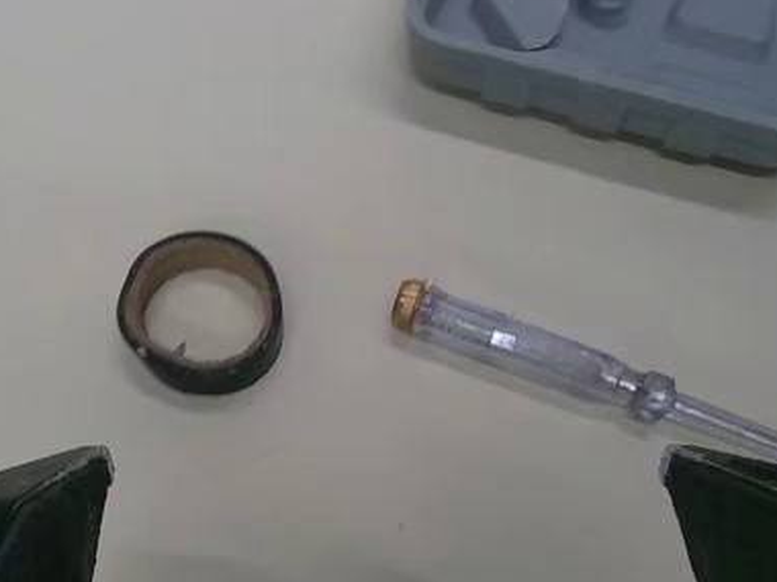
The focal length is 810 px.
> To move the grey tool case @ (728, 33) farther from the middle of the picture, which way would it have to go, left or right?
right
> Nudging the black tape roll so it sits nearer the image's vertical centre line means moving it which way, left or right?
right
